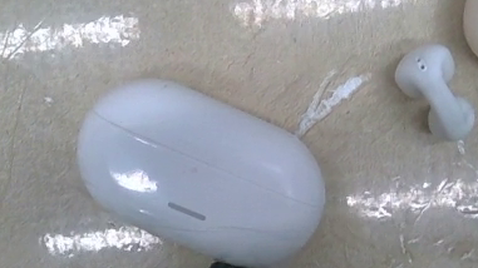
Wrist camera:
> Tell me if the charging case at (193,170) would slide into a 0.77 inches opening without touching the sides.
Nope
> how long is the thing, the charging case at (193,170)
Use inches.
~2.6 inches
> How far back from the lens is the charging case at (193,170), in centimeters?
~12.1 centimeters
